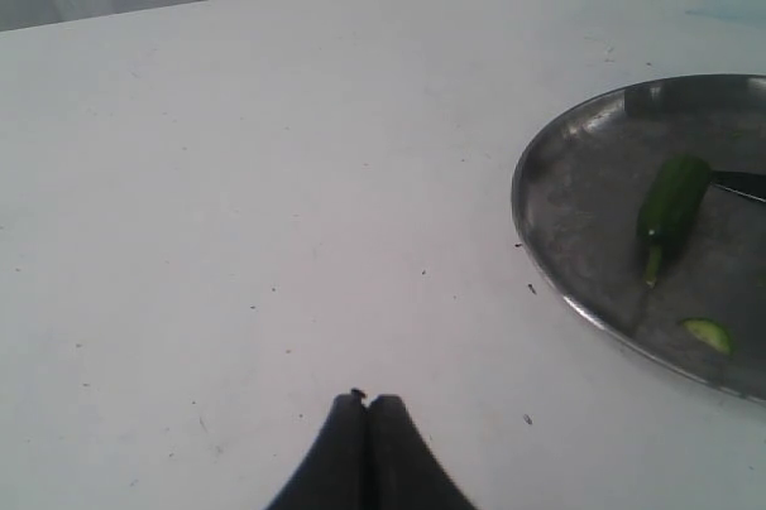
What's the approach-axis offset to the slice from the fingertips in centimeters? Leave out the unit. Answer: 14
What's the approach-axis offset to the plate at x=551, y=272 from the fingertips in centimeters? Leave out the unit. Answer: 18
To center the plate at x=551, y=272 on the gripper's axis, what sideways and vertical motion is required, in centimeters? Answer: right: 9; down: 3
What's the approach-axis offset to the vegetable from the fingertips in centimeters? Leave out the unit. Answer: 20
